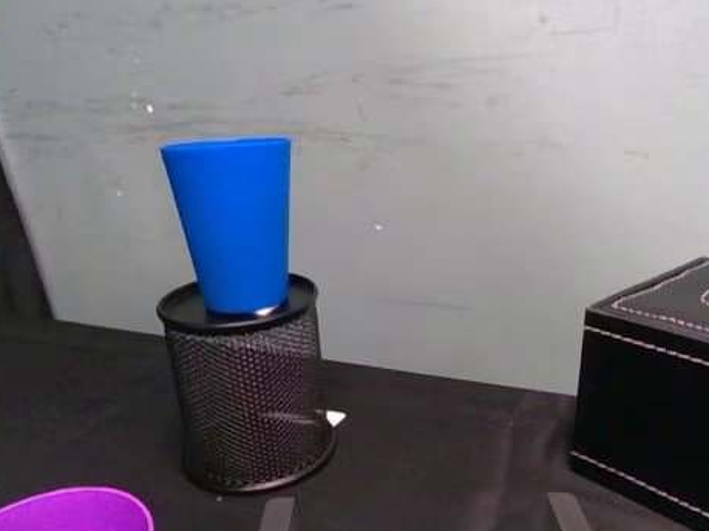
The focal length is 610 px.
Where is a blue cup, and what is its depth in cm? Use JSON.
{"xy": [230, 184], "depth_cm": 27.8}
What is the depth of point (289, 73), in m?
0.700
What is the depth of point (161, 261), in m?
0.893
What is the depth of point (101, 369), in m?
0.482
